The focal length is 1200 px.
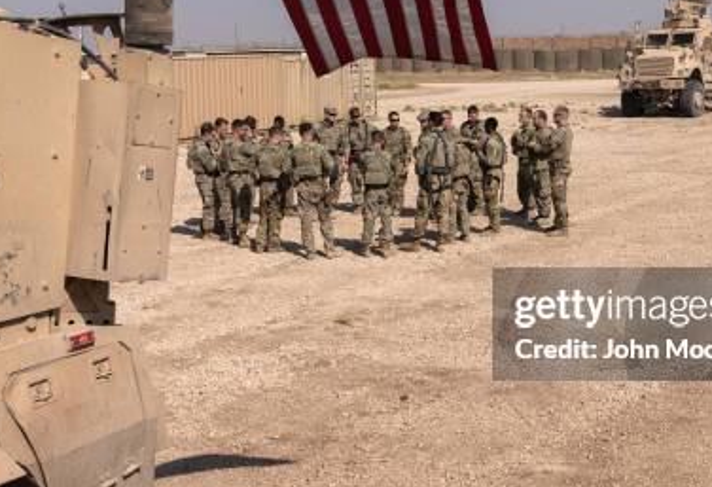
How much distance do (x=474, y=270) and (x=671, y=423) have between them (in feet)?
17.2

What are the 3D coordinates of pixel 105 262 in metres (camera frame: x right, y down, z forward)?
(-0.93, 0.07, 4.48)

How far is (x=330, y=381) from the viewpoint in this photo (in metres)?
9.34

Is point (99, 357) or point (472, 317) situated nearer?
point (99, 357)

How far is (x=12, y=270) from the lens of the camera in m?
4.24

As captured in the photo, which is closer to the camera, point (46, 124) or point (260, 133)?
point (46, 124)

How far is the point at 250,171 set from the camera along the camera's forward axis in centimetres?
1496

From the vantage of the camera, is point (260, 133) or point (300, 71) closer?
point (260, 133)

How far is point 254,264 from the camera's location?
14.0 meters

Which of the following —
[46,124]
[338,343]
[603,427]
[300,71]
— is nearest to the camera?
[46,124]

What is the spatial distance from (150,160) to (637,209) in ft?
43.6

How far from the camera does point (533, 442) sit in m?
7.95

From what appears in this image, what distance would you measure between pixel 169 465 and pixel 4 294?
3.67m

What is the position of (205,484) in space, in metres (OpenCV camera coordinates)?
(-0.90, 1.44, 7.29)

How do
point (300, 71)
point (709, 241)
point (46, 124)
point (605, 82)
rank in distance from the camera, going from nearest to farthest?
point (46, 124) < point (709, 241) < point (300, 71) < point (605, 82)

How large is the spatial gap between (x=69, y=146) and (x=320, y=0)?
2.51 m

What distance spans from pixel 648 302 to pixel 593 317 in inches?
31.4

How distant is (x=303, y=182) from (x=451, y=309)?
3184mm

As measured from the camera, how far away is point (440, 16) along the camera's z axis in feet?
21.9

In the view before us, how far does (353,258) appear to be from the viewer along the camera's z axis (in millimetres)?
14152

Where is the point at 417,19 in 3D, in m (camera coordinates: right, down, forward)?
(0.35, -1.25, 6.67)

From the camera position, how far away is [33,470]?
13.3 feet

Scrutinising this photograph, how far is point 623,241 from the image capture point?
1455 centimetres
